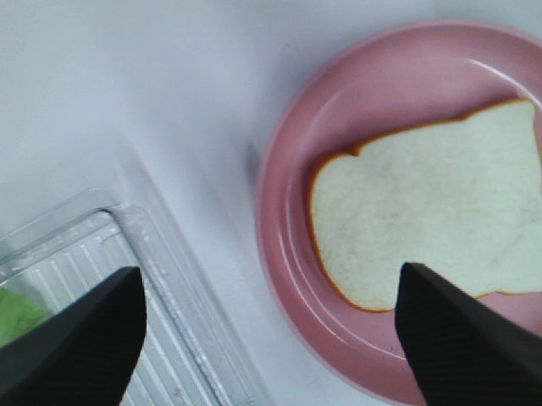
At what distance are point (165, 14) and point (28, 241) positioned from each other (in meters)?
0.163

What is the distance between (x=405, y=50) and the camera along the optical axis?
9.07 inches

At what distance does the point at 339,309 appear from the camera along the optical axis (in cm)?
25.1

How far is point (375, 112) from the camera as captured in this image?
0.813 feet

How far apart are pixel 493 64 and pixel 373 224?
4.37 inches

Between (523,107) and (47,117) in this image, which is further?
(47,117)

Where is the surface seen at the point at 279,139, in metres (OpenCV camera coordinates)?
(0.006, -0.025, 0.229)

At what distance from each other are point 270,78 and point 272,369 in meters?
0.180

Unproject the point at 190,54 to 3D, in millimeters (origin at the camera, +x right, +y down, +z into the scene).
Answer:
(-48, -79, 255)

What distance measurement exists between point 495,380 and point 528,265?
0.611ft

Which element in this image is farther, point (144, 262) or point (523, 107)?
point (144, 262)

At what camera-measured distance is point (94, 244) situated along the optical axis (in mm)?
260

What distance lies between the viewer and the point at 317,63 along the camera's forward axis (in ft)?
0.833

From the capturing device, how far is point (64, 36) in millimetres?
256

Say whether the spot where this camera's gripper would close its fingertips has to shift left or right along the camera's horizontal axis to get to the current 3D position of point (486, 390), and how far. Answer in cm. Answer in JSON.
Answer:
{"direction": "right", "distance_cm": 4.0}

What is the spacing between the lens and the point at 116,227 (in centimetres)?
26.0

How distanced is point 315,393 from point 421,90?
195mm

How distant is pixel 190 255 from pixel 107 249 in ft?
0.167

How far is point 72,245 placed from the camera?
261 millimetres

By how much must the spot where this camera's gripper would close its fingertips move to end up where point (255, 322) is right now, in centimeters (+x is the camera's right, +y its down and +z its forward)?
(-0.9, 5.4, 14.1)

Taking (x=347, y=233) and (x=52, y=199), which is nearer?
(x=347, y=233)

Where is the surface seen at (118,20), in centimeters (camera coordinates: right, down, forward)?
(-9.1, -9.9, 25.5)

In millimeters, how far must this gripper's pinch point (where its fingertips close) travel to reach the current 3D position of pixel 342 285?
123

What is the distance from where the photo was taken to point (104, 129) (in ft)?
0.847

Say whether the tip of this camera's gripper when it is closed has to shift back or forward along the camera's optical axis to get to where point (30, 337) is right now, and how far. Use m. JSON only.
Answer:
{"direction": "back", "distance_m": 0.040}
